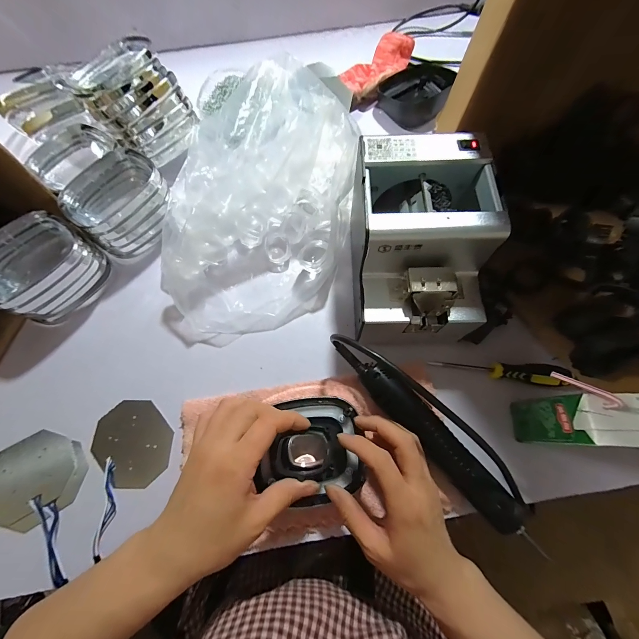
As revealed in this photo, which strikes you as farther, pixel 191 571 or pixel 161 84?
pixel 161 84

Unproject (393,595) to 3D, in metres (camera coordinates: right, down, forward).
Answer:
(0.087, 0.325, 0.349)

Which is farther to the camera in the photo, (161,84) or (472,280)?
(161,84)

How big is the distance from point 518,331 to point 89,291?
1.766ft

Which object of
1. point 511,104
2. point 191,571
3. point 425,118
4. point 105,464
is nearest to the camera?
point 191,571

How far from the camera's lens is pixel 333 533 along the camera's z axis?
30.3cm

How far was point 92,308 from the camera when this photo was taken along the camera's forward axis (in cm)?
39.8

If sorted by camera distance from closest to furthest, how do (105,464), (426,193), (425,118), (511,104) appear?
1. (426,193)
2. (105,464)
3. (511,104)
4. (425,118)

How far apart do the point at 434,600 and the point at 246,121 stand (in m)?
0.546

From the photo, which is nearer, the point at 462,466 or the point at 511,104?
the point at 462,466

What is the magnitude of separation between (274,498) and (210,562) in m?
0.058

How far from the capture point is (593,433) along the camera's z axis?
23.3 cm

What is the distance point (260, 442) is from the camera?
0.772 feet

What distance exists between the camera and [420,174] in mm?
298

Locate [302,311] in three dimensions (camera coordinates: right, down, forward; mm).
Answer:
(-22, -11, 389)

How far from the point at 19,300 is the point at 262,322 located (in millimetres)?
256

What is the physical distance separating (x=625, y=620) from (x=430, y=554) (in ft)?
2.018

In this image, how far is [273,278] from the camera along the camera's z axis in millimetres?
407

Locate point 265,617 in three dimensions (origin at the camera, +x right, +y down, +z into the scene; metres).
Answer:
(-0.044, 0.244, 0.243)

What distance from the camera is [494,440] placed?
0.331 m

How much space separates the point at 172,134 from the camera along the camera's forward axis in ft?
1.439

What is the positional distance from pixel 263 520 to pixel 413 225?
27.2cm

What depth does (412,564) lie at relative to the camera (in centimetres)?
24.4
